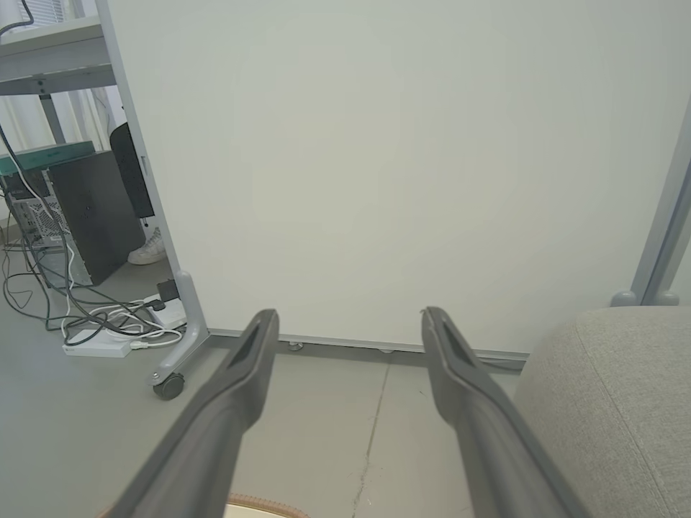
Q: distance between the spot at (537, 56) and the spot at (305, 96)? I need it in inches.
14.4in

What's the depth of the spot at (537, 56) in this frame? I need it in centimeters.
52.0cm

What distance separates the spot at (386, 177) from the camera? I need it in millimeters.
640mm

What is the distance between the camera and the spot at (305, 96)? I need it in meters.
0.604m

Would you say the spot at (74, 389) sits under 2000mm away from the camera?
yep

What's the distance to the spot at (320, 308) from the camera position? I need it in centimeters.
79.8cm

